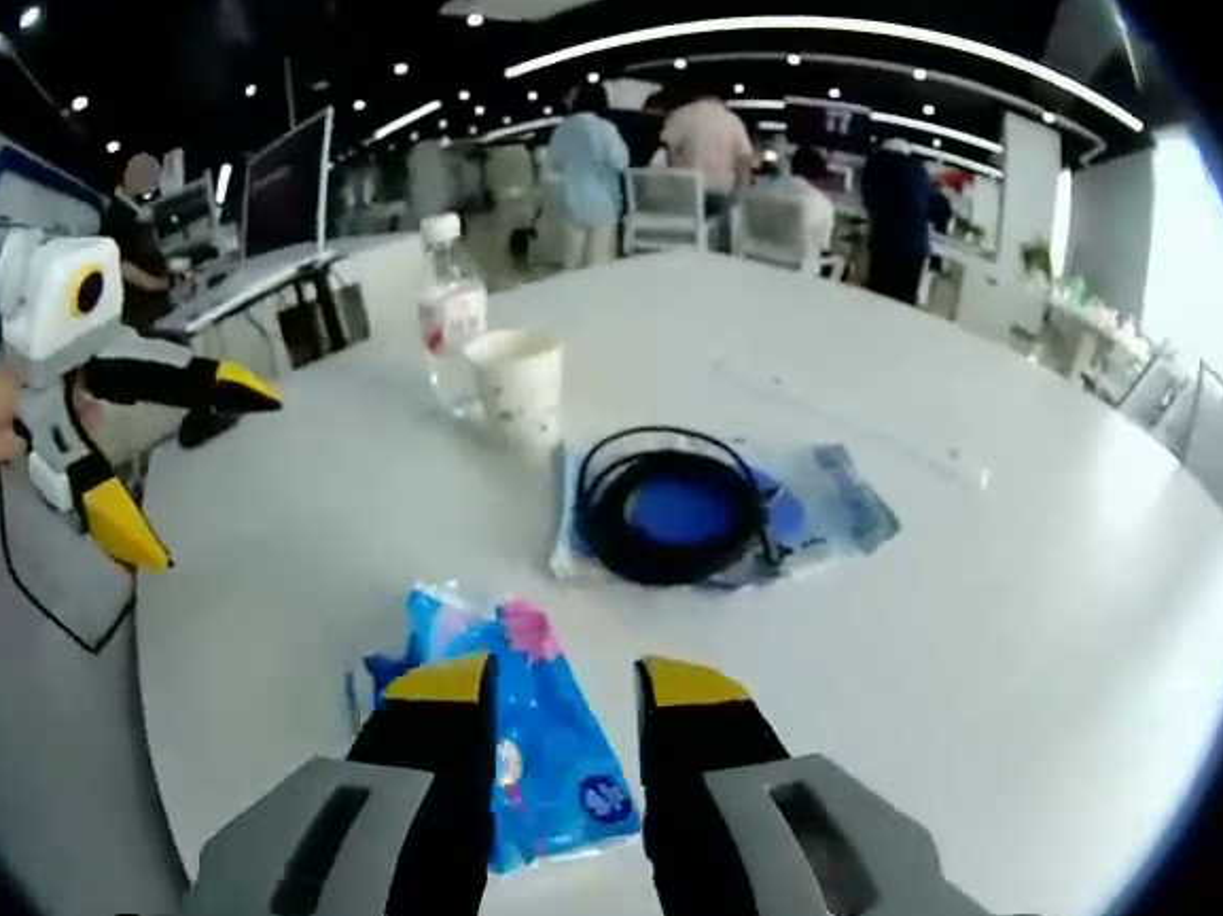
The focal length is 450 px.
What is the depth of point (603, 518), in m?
0.25
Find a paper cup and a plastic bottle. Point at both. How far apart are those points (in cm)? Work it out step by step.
Paper cup: pixel (516, 365), depth ≈ 28.9 cm
Plastic bottle: pixel (454, 304), depth ≈ 32.8 cm
Gap across the image ≈ 8.1 cm
Depth gap = 32.8 - 28.9 = 3.9 cm
Distance = sqrt(gap across the image^2 + depth gap^2) = sqrt(8.1^2 + 3.9^2) = 9.0 cm
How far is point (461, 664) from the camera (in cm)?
9.8
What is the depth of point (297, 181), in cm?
51.5
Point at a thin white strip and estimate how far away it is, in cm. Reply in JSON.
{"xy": [424, 111], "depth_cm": 389.1}
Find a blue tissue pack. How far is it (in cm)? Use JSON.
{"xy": [562, 796], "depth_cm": 13.3}
